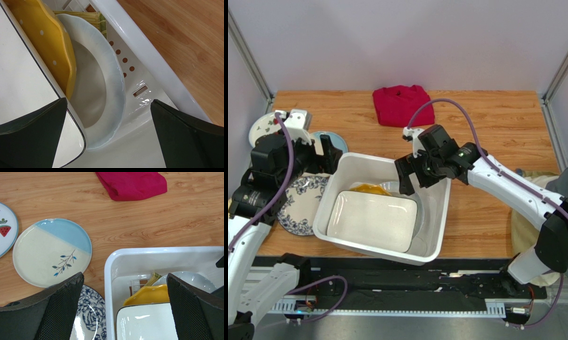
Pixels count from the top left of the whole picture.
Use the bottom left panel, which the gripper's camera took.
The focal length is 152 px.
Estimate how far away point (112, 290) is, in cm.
40.1
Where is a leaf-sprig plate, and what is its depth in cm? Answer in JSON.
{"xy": [49, 254], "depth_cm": 42.3}
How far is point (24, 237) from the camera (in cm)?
42.4
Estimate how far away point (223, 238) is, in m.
0.56
